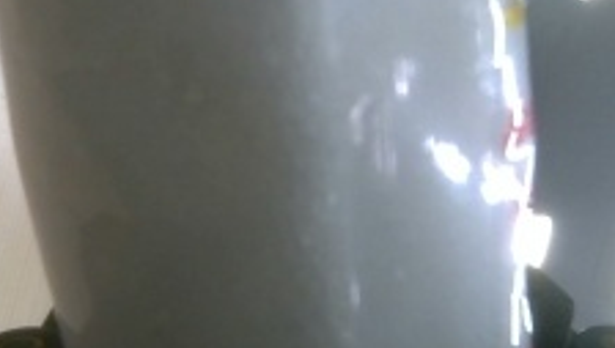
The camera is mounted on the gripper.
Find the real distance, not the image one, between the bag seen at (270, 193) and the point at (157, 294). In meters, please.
I get 0.016 m.
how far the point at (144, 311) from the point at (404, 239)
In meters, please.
0.028 m
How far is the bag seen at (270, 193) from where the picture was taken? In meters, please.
0.058 m.
